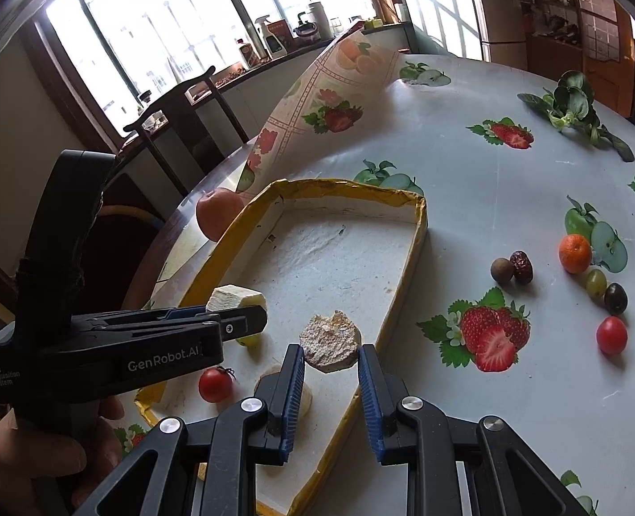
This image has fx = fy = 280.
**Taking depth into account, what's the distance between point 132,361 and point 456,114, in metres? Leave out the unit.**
0.419

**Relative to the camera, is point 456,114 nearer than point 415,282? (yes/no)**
No.

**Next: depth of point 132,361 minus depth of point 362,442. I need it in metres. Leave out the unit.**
-0.082

